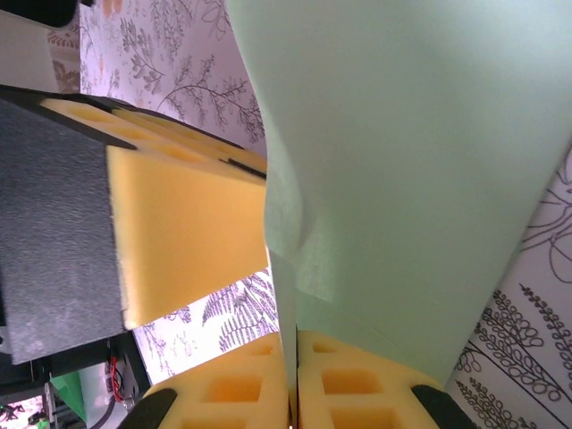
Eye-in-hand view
### Which one is deeper in the image, the paper seen at [401, 161] or the spot at pixel [174, 21]?
the spot at pixel [174, 21]

